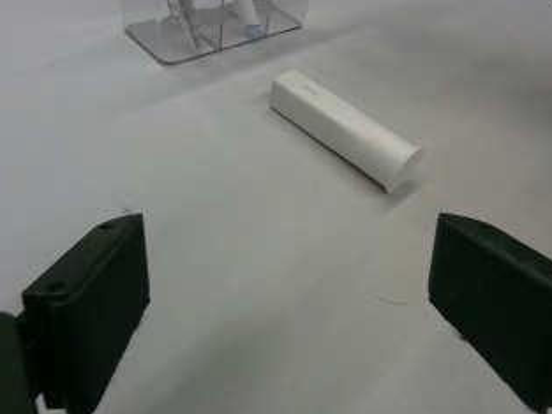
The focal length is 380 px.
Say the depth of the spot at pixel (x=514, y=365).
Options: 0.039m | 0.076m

0.076m

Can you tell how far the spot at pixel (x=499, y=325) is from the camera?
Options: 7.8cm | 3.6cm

7.8cm

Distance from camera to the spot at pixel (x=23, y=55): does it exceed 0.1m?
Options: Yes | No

Yes

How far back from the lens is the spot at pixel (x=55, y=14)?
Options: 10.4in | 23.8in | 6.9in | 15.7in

10.4in

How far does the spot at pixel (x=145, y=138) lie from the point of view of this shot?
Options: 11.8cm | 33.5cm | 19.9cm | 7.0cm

19.9cm

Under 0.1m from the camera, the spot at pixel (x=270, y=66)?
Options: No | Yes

No

